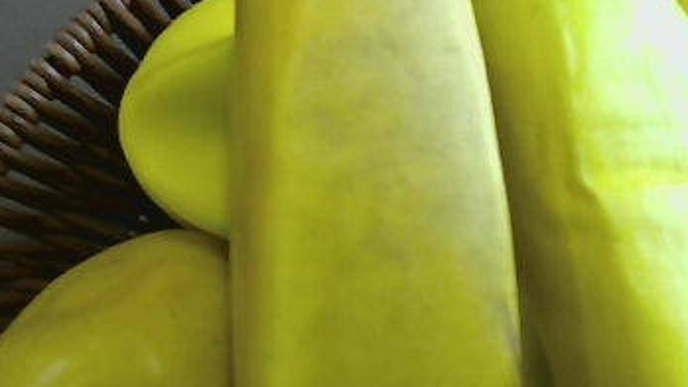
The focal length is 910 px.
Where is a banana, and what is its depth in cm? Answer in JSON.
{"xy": [375, 285], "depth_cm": 10.6}
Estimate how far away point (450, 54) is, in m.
0.112
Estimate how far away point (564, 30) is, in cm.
12.3
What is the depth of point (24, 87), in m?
0.202
